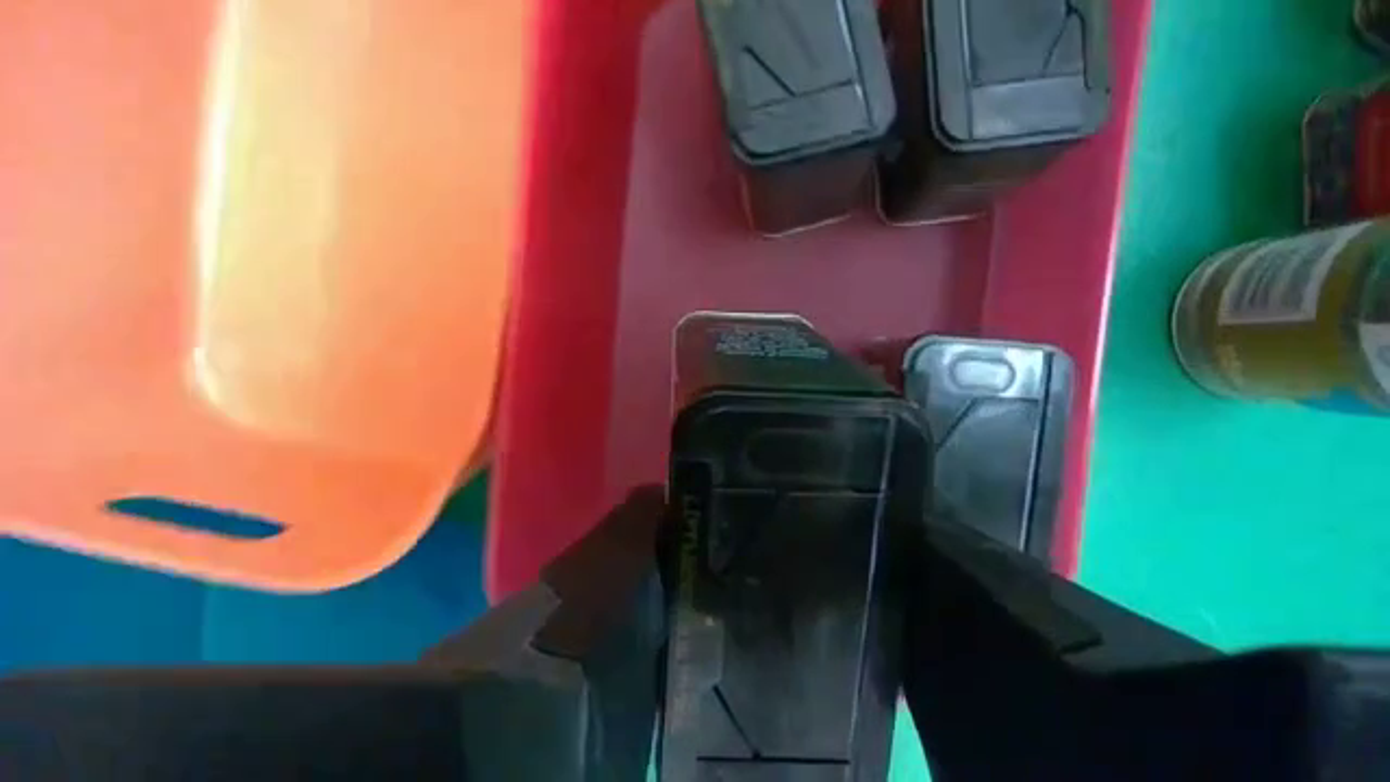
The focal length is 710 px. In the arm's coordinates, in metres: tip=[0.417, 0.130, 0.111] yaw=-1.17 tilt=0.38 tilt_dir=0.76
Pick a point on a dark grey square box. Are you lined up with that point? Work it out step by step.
Dark grey square box: at (785, 500)
Spot straight below the gripper: (772, 515)
Offset right in the picture ≈ 0.003 m
Offset up in the picture ≈ 0.006 m
Picture right, in the arm's axes = (cos(yaw), sin(yaw)) = (cos(-1.17), sin(-1.17)) = (0.390, -0.921)
Picture up, in the arm's axes = (-sin(yaw), cos(yaw)) = (0.921, 0.390)
Move = offset right × picture right + offset up × picture up = 0.003 × (0.390, -0.921) + 0.006 × (0.921, 0.390) = (0.007, 0.000) m
New position = tip + move = (0.417, 0.130) + (0.007, 0.000) = (0.424, 0.130) m
Length of the move = √(0.007² + 0.000²) = 0.007 m
Lined up (within 0.02 m)? 0.007 < 0.02, so yes
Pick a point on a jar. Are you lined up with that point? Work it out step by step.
Jar: at (1282, 316)
Spot straight below the gripper: (772, 515)
Offset right in the picture ≈ 0.112 m
Offset up in the picture ≈ 0.036 m
Picture right, in the arm's axes = (cos(yaw), sin(yaw)) = (cos(-1.17), sin(-1.17)) = (0.390, -0.921)
Picture up, in the arm's axes = (-sin(yaw), cos(yaw)) = (0.921, 0.390)
Move = offset right × picture right + offset up × picture up = 0.112 × (0.390, -0.921) + 0.036 × (0.921, 0.390) = (0.077, -0.089) m
New position = tip + move = (0.417, 0.130) + (0.077, -0.089) = (0.494, 0.041) m
Length of the move = √(0.077² + (-0.089)²) = 0.118 m
Lined up (within 0.02 m)? 0.118 ≥ 0.02, so no
